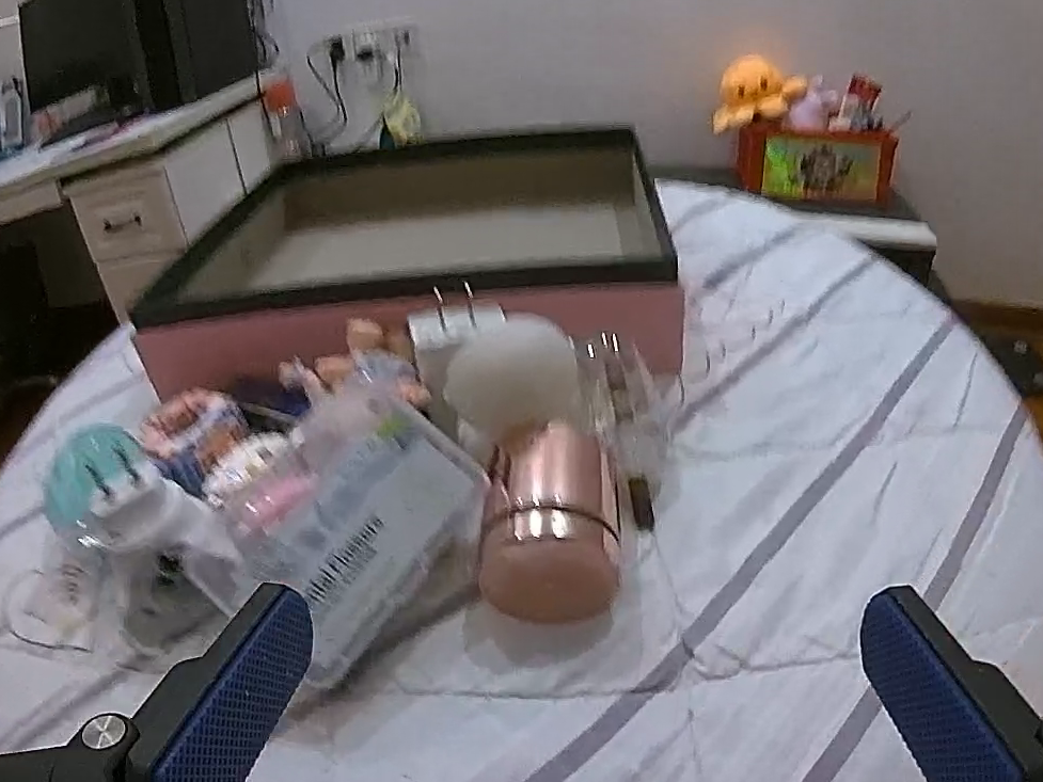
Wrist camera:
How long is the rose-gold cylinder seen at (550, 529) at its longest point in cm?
6.5
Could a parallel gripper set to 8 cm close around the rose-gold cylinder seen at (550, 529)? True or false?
True.
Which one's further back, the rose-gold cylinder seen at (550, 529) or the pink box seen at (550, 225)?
pink box
